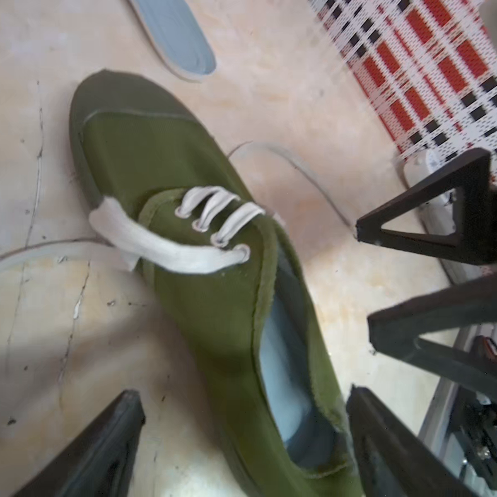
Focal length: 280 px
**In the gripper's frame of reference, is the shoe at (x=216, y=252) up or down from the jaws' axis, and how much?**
Up 33 millimetres.

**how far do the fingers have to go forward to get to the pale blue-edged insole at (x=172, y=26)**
273 millimetres.

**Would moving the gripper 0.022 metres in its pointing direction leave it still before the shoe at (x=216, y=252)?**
Yes.

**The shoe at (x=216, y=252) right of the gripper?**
No.

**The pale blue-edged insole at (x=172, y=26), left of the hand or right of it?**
Left.

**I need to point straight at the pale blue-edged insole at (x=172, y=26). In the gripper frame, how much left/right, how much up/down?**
Left 71 millimetres / up 144 millimetres.

